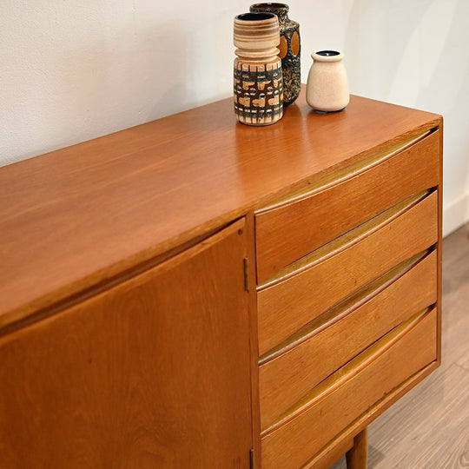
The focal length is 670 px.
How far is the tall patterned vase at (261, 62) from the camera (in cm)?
132.6
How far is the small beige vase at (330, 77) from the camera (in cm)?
140.6
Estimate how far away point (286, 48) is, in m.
1.413
